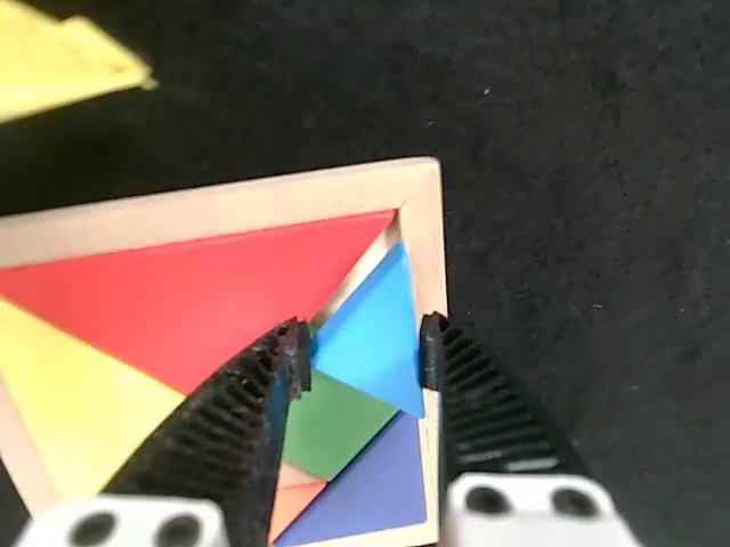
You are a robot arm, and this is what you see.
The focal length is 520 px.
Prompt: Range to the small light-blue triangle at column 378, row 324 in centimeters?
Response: 11.9 centimetres

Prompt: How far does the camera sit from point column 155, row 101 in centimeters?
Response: 11.7 centimetres

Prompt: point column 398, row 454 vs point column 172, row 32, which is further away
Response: point column 398, row 454

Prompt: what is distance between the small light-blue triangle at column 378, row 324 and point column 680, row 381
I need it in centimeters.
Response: 11.6 centimetres

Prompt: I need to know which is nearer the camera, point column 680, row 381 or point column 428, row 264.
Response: point column 428, row 264

